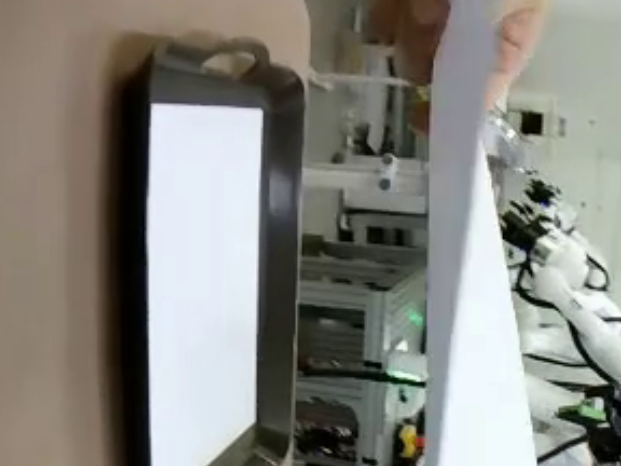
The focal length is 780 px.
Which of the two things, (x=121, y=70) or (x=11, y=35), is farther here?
(x=121, y=70)

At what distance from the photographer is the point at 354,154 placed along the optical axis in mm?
4140

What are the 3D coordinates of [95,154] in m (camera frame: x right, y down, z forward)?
(-0.132, -0.050, 0.468)

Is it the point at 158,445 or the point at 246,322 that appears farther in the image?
the point at 246,322

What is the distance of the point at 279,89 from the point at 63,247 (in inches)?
12.67

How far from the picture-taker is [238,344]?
0.69 m

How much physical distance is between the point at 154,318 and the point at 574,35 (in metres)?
4.86

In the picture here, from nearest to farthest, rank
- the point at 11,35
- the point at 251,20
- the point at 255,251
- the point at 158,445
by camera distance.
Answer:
the point at 11,35 → the point at 158,445 → the point at 251,20 → the point at 255,251

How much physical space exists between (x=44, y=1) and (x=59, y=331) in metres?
0.19

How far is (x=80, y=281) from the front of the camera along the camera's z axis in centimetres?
46.4

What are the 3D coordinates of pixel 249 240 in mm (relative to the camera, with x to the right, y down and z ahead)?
(-55, 6, 699)

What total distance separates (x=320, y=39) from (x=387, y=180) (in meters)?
1.76

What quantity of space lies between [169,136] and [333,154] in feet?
10.89

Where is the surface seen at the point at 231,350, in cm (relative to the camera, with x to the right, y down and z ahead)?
(-6.9, 10.1, 67.5)

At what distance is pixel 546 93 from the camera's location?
194.86 inches

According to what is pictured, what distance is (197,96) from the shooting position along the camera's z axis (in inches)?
22.82

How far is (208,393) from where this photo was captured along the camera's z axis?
637 millimetres

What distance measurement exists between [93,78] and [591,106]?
4.88 m

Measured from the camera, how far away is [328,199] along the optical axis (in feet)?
12.90

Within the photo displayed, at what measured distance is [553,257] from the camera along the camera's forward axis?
7.563 feet

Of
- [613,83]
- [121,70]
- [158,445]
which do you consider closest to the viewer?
[121,70]

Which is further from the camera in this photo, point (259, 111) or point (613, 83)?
point (613, 83)

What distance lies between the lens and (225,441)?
67.3 centimetres
